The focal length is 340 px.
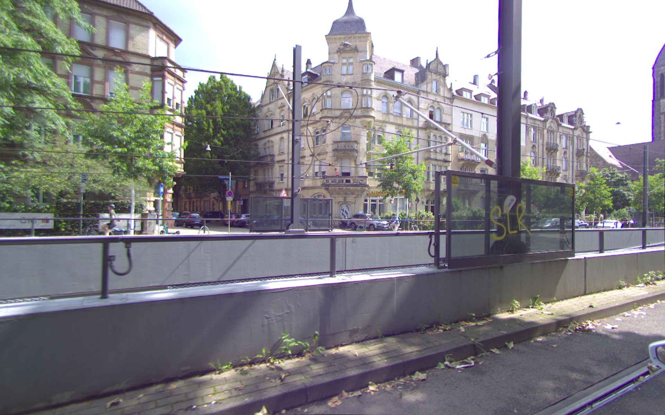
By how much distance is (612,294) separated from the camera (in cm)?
587

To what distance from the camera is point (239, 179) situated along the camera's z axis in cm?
5180

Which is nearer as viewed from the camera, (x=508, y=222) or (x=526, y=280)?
(x=508, y=222)

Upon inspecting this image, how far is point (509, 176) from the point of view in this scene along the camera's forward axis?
482 cm

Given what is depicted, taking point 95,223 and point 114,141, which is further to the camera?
point 95,223

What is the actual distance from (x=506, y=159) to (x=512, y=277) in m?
1.66

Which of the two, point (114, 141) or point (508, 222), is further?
point (114, 141)

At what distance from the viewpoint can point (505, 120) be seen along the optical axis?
508cm

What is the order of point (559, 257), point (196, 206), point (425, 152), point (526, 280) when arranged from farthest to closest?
1. point (196, 206)
2. point (425, 152)
3. point (559, 257)
4. point (526, 280)

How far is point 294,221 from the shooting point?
11.8 metres

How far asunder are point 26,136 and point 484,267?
2893 centimetres

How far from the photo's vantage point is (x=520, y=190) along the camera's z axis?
35.3 metres

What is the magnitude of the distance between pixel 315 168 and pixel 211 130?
13532 mm

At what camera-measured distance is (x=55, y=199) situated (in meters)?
18.9

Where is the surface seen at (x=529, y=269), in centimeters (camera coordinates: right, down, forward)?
(296, 87, 519)

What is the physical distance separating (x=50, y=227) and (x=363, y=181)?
2496 centimetres

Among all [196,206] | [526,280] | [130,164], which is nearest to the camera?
[526,280]

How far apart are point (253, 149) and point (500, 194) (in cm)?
4680

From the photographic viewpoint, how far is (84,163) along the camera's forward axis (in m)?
21.8

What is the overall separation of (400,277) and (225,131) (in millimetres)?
32851

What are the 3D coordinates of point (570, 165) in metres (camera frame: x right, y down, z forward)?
(40.14, -7.28, 58.20)

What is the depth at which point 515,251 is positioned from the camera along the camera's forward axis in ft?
16.2

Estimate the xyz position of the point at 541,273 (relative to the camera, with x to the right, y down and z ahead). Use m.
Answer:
(3.22, 0.95, 5.32)
